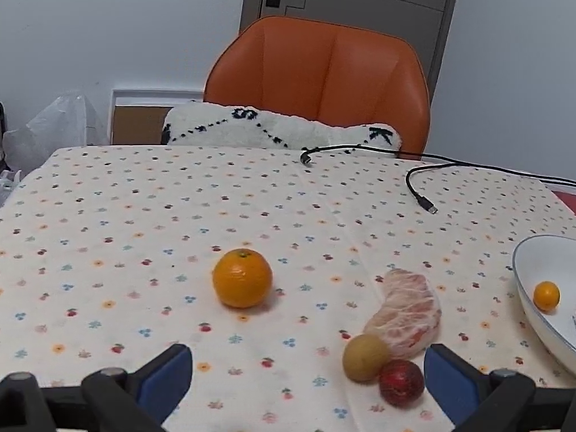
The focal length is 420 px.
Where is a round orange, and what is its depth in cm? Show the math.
Position in the image: (240, 276)
Opposite edges: (214, 288), (270, 267)
Size in the image = √((270 - 214)² + (288 - 267)²) = 60 px
True size ≈ 3.8 cm
Distance from the camera = focal length · true size / size in the image = 420 · 3.8 / 60 = 26.6 cm
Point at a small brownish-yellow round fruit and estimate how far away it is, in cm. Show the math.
Position in the image: (366, 353)
Opposite edges: (347, 377), (379, 338)
Size in the image = √((379 - 347)² + (377 - 338)²) = 50 px
True size ≈ 2.9 cm
Distance from the camera = focal length · true size / size in the image = 420 · 2.9 / 50 = 24.4 cm
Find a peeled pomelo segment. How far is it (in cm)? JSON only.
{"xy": [407, 320], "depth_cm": 26.3}
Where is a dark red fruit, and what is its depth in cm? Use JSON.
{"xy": [401, 384], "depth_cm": 21.6}
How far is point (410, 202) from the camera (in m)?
0.464
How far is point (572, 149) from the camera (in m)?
1.048
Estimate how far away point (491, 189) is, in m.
0.545
